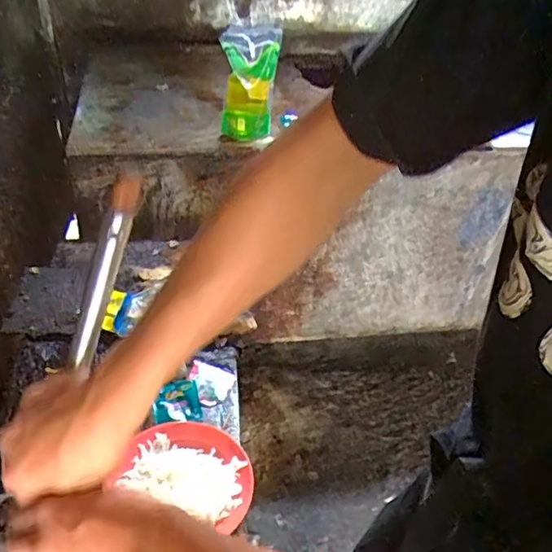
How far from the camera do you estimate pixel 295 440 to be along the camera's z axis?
5.411ft

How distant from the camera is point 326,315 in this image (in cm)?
171.1

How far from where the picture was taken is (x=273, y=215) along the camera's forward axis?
0.394 metres

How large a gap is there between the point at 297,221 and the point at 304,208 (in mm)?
11

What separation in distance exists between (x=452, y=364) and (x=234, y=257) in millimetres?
1612

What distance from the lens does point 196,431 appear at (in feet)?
2.986

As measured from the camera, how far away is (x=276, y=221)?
0.397 meters

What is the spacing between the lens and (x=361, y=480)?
1586 mm

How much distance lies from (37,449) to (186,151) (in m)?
0.991

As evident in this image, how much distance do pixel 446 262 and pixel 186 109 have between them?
0.892 m

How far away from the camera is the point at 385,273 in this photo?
1.690 metres

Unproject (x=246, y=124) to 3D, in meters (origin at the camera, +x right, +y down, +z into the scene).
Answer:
(-0.074, -0.374, 1.386)

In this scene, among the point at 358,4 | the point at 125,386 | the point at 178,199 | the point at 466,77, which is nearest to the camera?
the point at 466,77

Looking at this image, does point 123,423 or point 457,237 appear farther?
point 457,237

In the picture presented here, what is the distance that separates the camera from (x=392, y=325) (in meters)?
1.839

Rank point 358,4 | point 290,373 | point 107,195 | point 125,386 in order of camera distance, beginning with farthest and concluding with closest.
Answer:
1. point 358,4
2. point 290,373
3. point 107,195
4. point 125,386

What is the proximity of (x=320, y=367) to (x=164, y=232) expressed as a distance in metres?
0.658

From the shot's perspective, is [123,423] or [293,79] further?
[293,79]

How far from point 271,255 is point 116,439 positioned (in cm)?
17.4

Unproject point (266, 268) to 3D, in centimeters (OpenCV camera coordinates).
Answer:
(-0.7, -0.6, 40.9)

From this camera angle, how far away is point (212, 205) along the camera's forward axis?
5.041 ft

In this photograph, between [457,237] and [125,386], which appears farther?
[457,237]

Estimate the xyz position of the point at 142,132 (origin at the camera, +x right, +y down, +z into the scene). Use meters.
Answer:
(-0.378, -0.408, 1.590)
